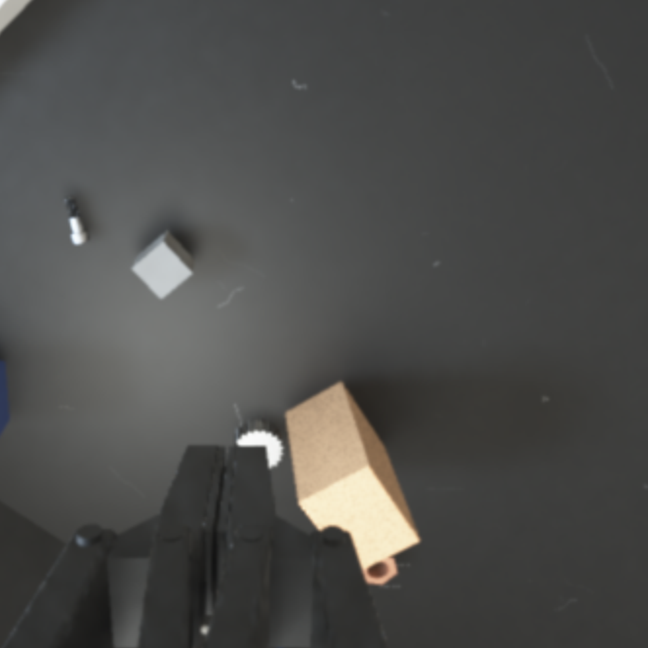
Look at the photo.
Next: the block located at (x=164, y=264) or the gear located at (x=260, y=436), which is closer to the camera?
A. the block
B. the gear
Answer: A
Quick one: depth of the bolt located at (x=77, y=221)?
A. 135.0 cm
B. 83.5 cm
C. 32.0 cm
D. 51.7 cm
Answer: C
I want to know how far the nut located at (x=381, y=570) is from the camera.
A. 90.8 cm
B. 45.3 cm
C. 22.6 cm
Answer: B
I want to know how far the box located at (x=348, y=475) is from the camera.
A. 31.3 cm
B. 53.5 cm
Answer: A
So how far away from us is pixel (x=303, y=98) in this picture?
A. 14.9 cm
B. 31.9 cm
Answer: B
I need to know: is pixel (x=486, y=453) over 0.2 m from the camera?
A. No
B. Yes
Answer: B
